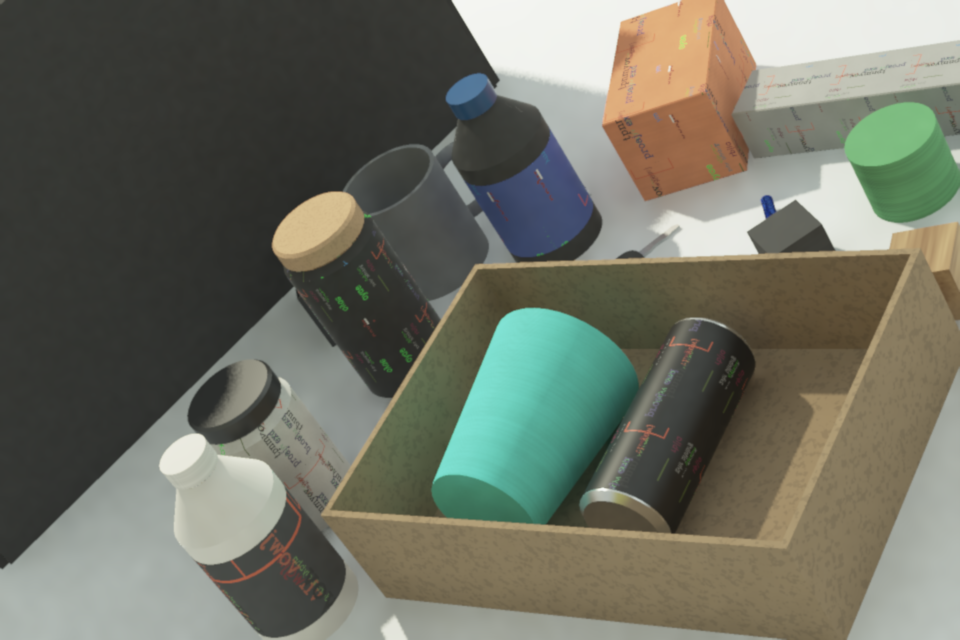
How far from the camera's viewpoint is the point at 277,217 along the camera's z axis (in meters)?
1.44

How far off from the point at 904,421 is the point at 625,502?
150mm

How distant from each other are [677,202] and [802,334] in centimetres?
20.4

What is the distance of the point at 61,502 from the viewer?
1.38 meters

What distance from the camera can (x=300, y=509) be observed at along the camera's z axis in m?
1.14

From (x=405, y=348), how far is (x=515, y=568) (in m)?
0.24

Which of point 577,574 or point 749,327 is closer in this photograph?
point 577,574

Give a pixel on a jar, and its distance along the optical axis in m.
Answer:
(269, 432), 1.177 m

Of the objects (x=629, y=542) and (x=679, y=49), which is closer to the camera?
(x=629, y=542)

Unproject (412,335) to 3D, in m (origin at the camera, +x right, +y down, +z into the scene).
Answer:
(-0.043, 0.010, 1.261)

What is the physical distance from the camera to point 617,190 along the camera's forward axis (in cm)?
134.4

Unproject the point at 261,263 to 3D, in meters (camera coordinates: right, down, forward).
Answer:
(-0.158, -0.041, 1.436)

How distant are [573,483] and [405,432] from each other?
0.379 feet

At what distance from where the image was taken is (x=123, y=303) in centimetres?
137.6

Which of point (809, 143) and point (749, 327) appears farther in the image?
point (809, 143)

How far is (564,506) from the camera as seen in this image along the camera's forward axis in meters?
1.13

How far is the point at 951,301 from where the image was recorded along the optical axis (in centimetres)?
108.3

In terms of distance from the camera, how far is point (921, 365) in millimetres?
1031
